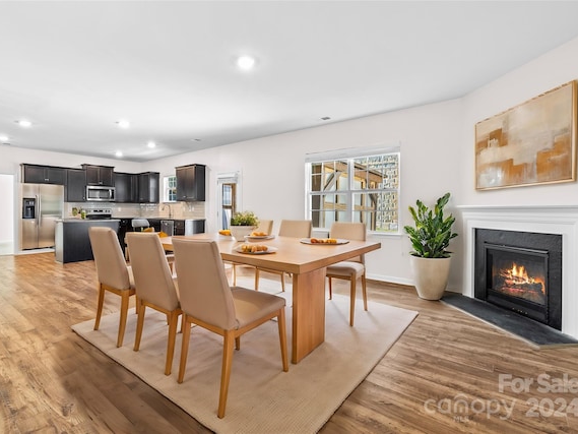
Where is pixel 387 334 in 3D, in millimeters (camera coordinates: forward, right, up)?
(2584, 843, -1013)

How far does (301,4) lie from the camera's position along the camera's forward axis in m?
2.09

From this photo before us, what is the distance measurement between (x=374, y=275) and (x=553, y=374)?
263 cm

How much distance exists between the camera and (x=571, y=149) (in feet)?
8.59

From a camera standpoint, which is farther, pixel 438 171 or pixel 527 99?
pixel 438 171

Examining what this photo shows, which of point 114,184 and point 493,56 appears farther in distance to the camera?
point 114,184

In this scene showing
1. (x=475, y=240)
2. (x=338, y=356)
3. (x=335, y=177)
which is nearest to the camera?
(x=338, y=356)

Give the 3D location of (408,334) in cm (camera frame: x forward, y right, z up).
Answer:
(263, 104, -103)

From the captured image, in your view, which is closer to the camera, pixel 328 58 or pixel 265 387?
pixel 265 387

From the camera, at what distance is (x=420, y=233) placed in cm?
385

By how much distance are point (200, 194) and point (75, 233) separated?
2.64 metres

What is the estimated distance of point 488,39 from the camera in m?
2.57

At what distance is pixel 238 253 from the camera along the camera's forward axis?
2.03 m

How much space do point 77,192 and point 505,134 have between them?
342 inches

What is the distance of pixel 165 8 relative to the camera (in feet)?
6.85

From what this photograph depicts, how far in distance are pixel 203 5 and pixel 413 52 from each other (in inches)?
73.2

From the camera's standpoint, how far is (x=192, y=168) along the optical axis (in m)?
6.88

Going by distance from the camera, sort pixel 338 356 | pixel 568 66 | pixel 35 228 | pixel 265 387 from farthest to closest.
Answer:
1. pixel 35 228
2. pixel 568 66
3. pixel 338 356
4. pixel 265 387

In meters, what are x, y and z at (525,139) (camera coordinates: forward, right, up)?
(3.03, 2.34, 0.77)

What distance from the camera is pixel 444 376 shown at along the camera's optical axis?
77.7 inches

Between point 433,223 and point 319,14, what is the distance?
107 inches

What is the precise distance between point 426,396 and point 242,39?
2.90 metres

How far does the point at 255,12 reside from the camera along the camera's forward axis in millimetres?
2151
